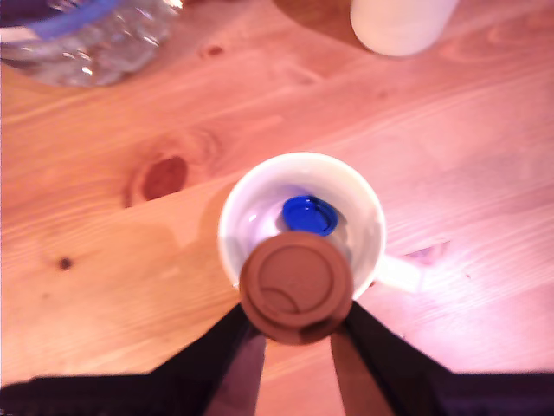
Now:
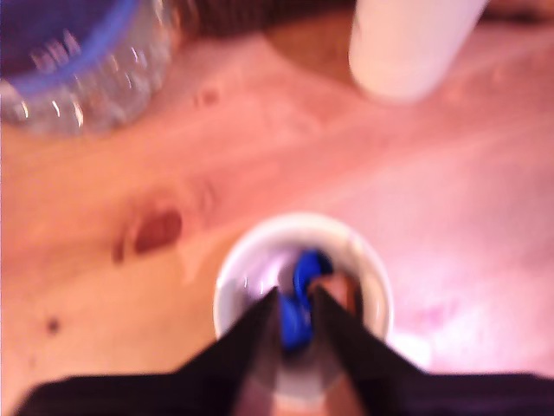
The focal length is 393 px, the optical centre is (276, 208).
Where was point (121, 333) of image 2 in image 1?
[130, 271]
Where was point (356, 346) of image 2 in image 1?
on the gripper
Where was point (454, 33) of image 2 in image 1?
out of view
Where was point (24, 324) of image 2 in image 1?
[37, 263]
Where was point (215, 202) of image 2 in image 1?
[220, 151]
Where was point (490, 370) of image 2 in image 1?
[475, 306]
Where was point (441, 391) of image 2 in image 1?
on the gripper
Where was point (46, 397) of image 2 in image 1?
on the gripper
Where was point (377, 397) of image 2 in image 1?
on the gripper
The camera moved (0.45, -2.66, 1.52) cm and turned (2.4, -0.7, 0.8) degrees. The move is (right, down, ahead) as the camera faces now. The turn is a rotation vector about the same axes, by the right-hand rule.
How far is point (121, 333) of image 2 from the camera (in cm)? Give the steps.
Match in image 1: (130, 271)
Lens distortion: small
Corrected for the turn = (130, 271) rotated by (-2.4, 0.7, -0.8) degrees = (135, 290)
Shift in y = 290 - 333 = -43 px
Pixels from centre = 290 - 208 = 82 px
Depth = (focal length * move down - pixels from centre * move ahead) / shift = (393 * (-2.66) - 82 * 1.52) / (-43) = (-1045.38 - 124.64) / (-43) = -1170.02 / (-43) = 27.2 cm
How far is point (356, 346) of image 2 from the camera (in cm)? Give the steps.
Match in image 1: it moves with the camera, so can't triangulate
Depth ≈ 8.9 cm
